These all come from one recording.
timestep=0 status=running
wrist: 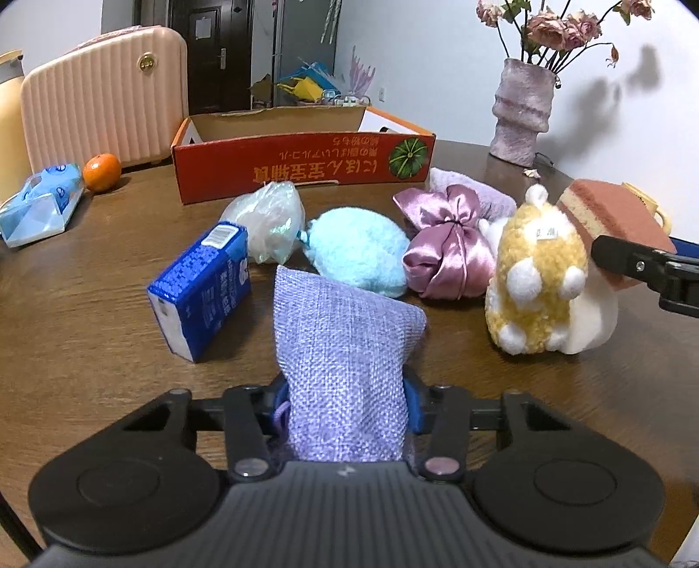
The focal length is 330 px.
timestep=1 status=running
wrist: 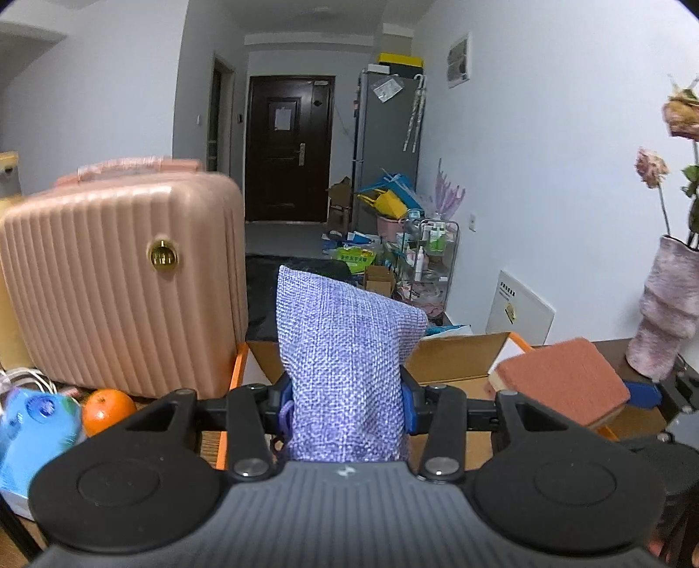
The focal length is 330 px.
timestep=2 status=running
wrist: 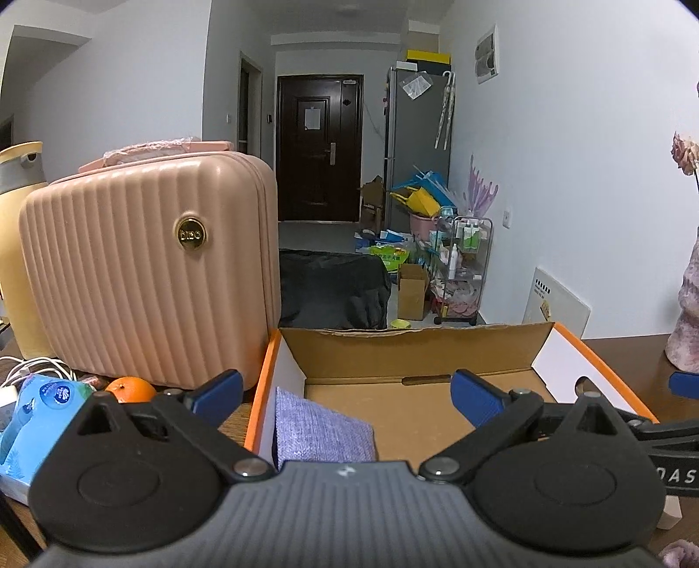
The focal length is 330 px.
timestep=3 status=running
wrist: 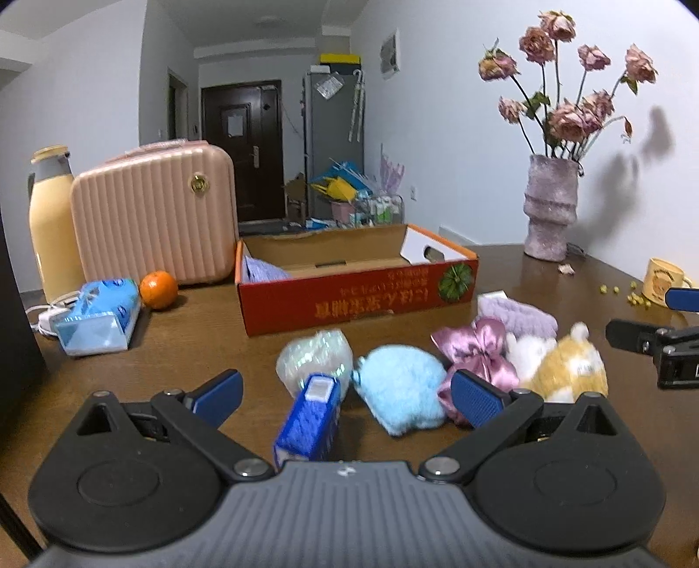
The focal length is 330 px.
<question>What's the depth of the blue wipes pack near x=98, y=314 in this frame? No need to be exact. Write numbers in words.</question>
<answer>Thirty-one centimetres</answer>
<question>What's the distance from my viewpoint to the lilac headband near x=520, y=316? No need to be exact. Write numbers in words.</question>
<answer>Thirty-one centimetres</answer>
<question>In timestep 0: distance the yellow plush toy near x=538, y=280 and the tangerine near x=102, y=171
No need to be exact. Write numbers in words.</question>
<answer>Fifty centimetres</answer>
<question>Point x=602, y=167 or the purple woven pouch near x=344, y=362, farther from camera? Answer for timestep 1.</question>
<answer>Point x=602, y=167</answer>
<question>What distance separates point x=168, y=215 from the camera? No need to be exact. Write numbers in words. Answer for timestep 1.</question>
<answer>Twenty-two centimetres</answer>
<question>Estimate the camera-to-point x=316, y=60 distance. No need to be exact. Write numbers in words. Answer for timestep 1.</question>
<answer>Three hundred fifty-two centimetres</answer>
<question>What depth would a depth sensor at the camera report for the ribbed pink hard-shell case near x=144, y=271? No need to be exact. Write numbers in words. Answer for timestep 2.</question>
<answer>Twenty-four centimetres</answer>
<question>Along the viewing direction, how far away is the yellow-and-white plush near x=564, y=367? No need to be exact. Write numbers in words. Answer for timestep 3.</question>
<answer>Seventeen centimetres</answer>
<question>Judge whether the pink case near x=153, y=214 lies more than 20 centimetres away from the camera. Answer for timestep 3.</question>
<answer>Yep</answer>
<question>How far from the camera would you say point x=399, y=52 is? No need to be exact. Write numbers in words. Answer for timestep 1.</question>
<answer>Two hundred seventy centimetres</answer>
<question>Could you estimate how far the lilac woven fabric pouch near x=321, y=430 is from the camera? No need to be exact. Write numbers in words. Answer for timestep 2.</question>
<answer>Twenty-two centimetres</answer>
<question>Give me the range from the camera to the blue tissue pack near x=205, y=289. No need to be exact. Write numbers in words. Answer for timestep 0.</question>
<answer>Sixteen centimetres</answer>
